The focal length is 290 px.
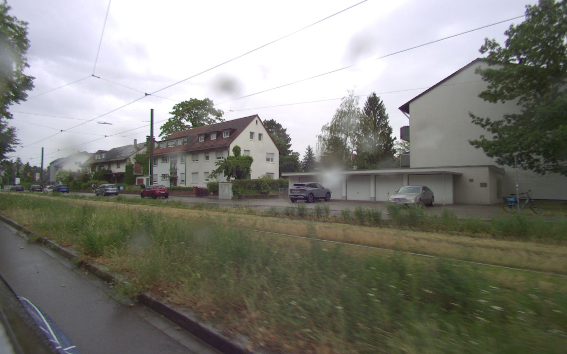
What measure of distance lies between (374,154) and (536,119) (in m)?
31.5

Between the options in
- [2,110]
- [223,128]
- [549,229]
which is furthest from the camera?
[223,128]

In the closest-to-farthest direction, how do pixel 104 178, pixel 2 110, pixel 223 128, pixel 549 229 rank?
pixel 549 229, pixel 2 110, pixel 223 128, pixel 104 178

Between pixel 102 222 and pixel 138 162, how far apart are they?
179 feet

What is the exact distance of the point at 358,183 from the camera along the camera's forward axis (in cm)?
2575

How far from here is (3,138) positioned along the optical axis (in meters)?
21.6

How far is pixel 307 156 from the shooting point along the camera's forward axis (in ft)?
201

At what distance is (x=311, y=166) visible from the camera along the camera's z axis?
201ft

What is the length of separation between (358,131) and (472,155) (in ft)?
60.7

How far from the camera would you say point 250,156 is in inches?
1580

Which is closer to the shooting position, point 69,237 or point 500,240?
point 69,237

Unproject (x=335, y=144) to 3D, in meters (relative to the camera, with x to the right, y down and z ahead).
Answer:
(8.84, -4.89, 46.70)

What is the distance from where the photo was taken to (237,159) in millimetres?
31242

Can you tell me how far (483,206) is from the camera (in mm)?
19422

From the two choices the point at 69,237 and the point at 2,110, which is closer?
the point at 69,237

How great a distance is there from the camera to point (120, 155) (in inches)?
2532

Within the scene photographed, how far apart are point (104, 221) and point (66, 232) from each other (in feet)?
4.23

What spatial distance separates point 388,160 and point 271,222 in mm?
42980

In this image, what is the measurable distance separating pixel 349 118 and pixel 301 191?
2409 centimetres

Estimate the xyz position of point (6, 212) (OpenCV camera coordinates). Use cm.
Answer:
(-1185, 153, 1282)

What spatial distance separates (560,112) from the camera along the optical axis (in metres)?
14.3

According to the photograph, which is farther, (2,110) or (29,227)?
(2,110)

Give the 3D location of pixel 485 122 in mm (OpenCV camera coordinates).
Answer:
(14652, -3719, 20961)
